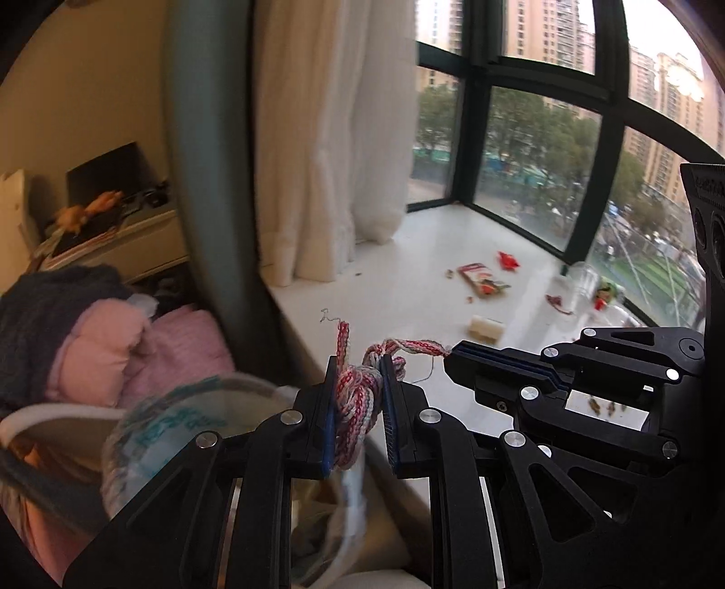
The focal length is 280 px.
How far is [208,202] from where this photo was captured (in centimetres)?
42.4

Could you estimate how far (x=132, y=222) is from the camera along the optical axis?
514 mm

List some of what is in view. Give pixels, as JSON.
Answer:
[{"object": "white window sill", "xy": [408, 281]}]

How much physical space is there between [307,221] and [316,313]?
0.582 feet

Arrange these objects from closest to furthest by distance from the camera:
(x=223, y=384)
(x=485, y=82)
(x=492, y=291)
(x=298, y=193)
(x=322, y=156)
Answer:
(x=223, y=384), (x=322, y=156), (x=298, y=193), (x=492, y=291), (x=485, y=82)

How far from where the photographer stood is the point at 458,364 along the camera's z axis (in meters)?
0.122

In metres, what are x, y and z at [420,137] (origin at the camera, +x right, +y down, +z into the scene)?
(0.193, -0.497, 0.771)

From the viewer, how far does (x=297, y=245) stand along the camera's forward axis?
1.785 ft

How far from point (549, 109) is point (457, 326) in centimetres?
74.3

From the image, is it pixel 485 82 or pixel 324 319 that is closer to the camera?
pixel 324 319

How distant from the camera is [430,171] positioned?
0.878m

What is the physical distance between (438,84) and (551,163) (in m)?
0.434

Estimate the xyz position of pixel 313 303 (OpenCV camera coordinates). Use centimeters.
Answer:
(-8.9, 1.7, 52.5)

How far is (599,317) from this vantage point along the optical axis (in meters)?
0.513

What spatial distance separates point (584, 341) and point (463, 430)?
3.34 inches

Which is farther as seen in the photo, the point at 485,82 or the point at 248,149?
the point at 485,82

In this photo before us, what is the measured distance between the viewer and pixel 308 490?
0.244 metres

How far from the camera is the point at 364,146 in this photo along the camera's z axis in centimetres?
52.0
